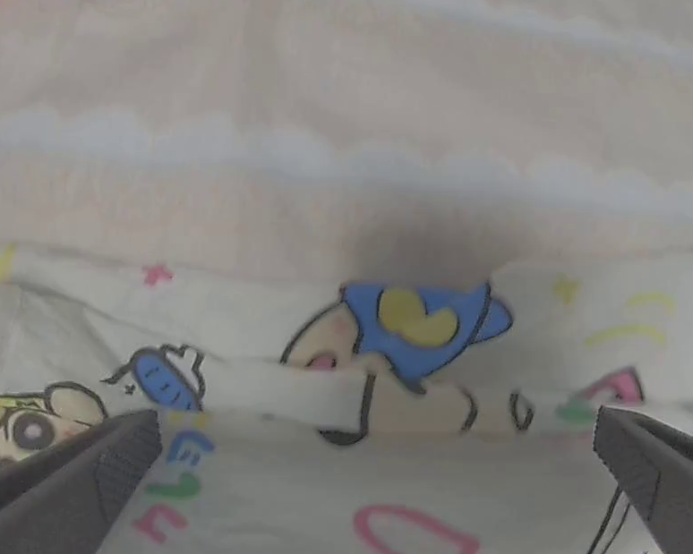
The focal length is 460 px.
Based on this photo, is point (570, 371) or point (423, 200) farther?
point (423, 200)

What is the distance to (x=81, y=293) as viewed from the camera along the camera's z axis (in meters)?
0.113

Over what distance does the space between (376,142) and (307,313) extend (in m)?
0.056

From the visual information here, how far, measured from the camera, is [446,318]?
0.108 m

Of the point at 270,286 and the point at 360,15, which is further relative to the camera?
the point at 360,15

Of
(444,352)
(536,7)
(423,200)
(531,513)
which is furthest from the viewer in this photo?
(536,7)

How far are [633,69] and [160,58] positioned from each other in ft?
0.601

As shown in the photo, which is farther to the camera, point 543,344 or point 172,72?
point 172,72

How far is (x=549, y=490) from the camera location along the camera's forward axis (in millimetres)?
84

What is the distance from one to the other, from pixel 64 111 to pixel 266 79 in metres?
0.065

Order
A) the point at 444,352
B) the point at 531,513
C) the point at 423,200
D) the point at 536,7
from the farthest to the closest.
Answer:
the point at 536,7 > the point at 423,200 > the point at 444,352 > the point at 531,513

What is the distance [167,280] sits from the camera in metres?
0.116

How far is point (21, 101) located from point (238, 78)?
72 millimetres

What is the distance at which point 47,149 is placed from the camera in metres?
0.121

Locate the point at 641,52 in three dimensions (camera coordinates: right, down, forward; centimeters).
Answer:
(12.9, -9.4, 16.2)

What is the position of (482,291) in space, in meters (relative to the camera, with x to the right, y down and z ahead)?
(0.032, 0.004, 0.110)

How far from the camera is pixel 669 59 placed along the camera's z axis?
0.539 feet

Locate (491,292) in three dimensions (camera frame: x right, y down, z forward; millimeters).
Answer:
(35, 4, 109)

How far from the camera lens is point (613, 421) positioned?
0.090 meters

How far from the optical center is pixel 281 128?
0.131 meters

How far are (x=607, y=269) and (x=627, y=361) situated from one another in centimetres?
2.6

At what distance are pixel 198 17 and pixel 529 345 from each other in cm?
14.5

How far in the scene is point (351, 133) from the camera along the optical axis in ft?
0.437
